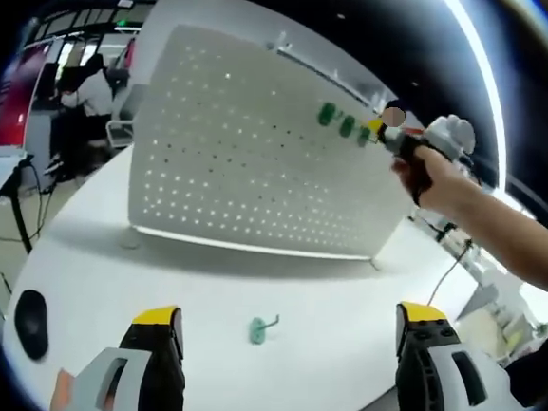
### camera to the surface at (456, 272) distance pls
Estimated at 92.4 cm.

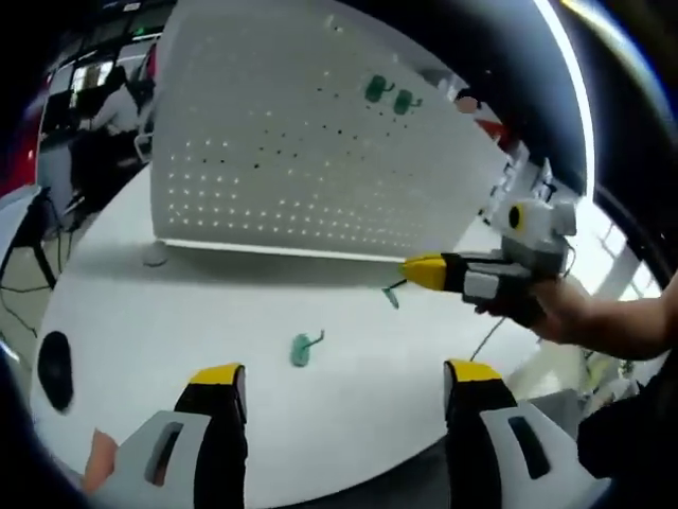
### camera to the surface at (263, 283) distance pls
Estimated at 33.5 cm.

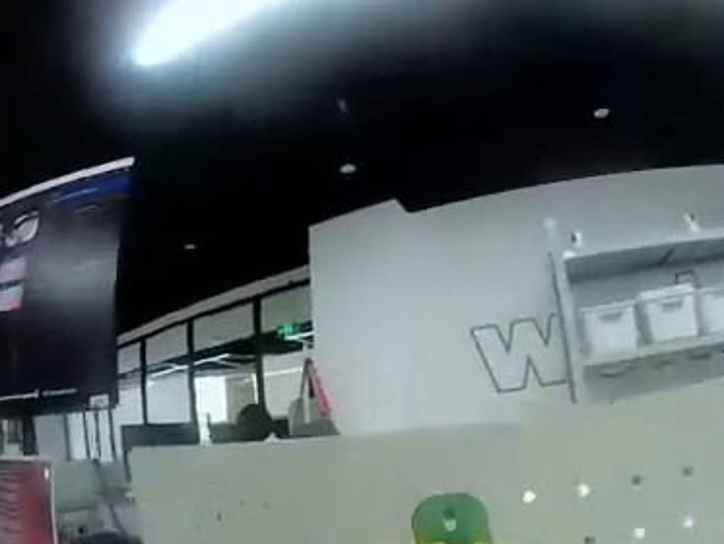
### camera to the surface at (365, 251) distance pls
Estimated at 309.3 cm.

